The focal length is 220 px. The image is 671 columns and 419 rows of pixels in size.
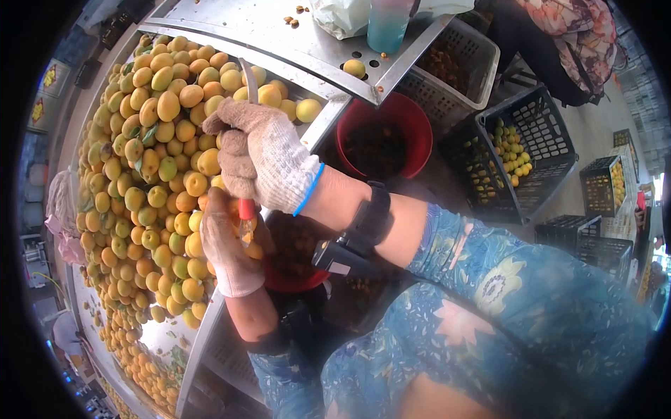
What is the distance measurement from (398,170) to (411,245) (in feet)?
1.68

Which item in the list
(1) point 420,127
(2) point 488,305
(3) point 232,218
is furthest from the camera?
(1) point 420,127

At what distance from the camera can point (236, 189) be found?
19.4 cm

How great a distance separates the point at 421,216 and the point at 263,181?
15.8 cm

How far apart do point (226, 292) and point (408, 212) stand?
222 millimetres

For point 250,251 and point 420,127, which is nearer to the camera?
point 250,251

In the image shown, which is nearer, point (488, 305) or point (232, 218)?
point (488, 305)

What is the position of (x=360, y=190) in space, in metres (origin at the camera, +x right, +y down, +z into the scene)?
(0.023, -0.018, 0.206)

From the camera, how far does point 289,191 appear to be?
19.1 cm

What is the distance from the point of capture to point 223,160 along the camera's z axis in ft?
0.64

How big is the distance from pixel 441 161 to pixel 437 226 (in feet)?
2.11

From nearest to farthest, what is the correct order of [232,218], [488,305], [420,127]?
[488,305]
[232,218]
[420,127]

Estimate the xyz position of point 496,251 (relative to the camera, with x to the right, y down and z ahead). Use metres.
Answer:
(0.153, 0.041, 0.165)

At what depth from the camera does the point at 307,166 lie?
0.19m

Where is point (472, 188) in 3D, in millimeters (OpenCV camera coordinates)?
(500, -77, 688)

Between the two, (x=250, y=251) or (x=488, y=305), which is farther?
(x=250, y=251)

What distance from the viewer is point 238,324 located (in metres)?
0.23

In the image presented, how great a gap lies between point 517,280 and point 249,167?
9.96 inches

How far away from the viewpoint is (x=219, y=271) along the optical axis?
8.38 inches

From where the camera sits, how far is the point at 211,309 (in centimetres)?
31.9

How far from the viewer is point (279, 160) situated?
0.584 feet

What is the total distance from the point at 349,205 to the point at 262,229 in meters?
0.12

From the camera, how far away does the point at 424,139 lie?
21.21 inches
